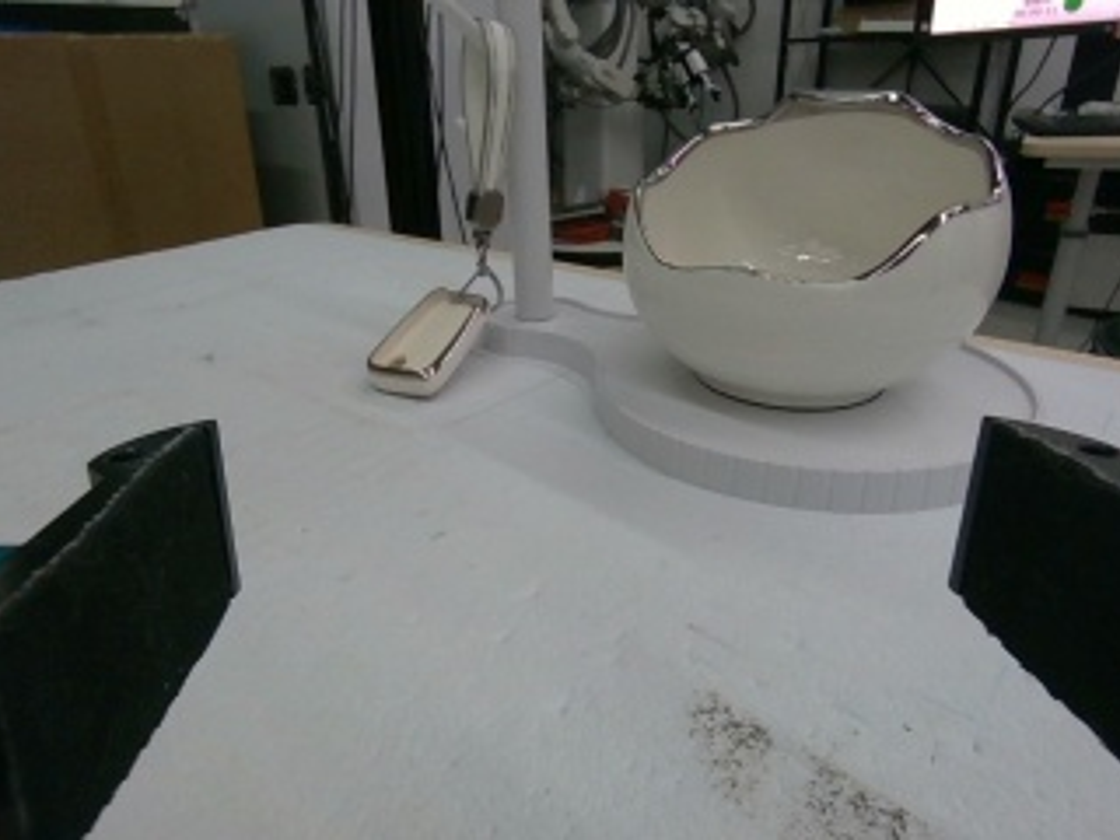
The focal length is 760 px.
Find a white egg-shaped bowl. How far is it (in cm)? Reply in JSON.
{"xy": [817, 225], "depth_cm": 32.5}
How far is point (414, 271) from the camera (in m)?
0.560
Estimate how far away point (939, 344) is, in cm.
25.3
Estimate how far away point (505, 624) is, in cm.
20.0
